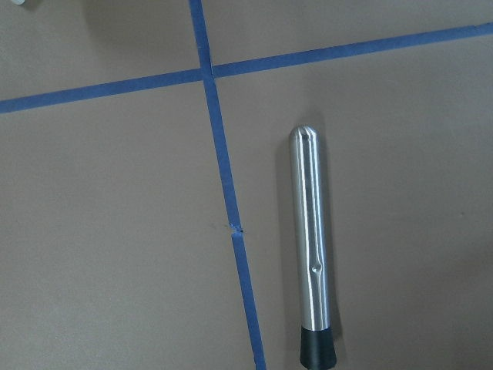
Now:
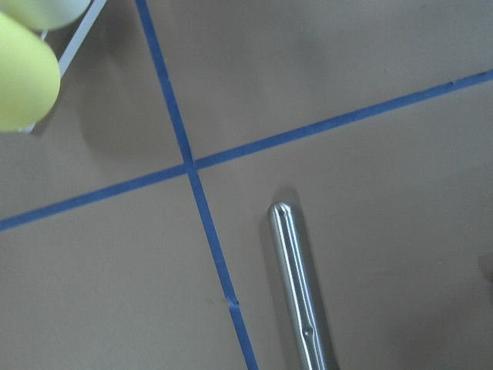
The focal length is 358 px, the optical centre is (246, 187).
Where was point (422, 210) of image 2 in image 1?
[452, 157]
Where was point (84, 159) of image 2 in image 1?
[84, 46]
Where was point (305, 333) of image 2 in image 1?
[312, 269]
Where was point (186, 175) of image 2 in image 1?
[201, 82]
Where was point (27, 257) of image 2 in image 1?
[8, 152]
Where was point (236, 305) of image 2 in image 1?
[240, 233]
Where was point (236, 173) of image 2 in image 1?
[258, 87]
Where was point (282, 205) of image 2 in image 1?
[307, 129]
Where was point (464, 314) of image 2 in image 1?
[474, 270]
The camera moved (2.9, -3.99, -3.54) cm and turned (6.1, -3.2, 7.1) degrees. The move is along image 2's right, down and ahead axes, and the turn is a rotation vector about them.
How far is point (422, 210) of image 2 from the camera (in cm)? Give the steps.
Same point in image 1: (452, 157)
Lens distortion: small
Without the rotation = (452, 157) rotated by (-6.1, 3.2, -7.1) degrees = (475, 168)
Disparity in x = 475 - 422 = 53 px
Pixels from centre = 475 - 246 = 229 px
Depth = (focal length * move right - pixels from centre * move ahead) / disparity = (358 * 2.9 - 229 * (-3.54)) / 53 = (1038.2 - (-810.66)) / 53 = 1848.86 / 53 = 34.9 cm
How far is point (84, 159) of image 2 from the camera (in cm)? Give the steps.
Same point in image 1: (84, 46)
Lens distortion: small
Without the rotation = (84, 46) rotated by (-6.1, 3.2, -7.1) degrees = (99, 110)
Disparity in y = 110 - 159 = -49 px
Pixels from centre = 110 - 187 = -77 px
Depth = (focal length * move down - pixels from centre * move ahead) / disparity = (358 * (-3.99) - (-77) * (-3.54)) / (-49) = (-1428.42 - 272.58) / (-49) = -1701 / (-49) = 34.7 cm
